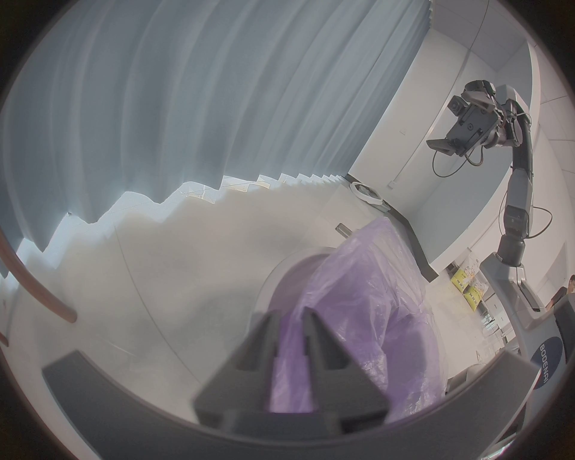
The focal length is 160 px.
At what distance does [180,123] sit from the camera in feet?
1.024

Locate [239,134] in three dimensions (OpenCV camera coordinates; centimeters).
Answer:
(-19.2, -38.4, 54.5)

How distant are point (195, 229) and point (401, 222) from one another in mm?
2272

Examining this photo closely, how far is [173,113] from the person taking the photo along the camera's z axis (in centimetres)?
25.7

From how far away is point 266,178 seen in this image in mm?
851

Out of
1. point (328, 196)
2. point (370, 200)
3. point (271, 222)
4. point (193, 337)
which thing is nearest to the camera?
point (193, 337)

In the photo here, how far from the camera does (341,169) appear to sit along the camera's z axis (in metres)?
1.715

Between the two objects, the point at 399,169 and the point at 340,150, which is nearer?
the point at 340,150

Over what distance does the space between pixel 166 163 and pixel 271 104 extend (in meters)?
0.434

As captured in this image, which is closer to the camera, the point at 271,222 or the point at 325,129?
the point at 271,222

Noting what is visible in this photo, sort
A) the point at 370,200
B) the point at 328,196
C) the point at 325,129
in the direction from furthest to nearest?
the point at 370,200 > the point at 328,196 > the point at 325,129

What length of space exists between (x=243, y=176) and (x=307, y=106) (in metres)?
0.463

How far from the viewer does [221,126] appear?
411mm

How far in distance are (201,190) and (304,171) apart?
0.765m

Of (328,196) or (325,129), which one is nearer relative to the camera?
(325,129)

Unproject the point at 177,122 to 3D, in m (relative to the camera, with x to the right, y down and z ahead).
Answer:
(-0.282, -0.278, 0.294)

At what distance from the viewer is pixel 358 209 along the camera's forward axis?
1264 mm

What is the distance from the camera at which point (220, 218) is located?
500mm

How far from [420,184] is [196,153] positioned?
7.496 ft

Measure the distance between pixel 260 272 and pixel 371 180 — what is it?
2.039m

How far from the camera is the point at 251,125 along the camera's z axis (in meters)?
0.534

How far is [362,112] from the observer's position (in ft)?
3.371

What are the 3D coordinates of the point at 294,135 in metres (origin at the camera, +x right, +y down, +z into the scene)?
(0.033, -0.474, 0.701)
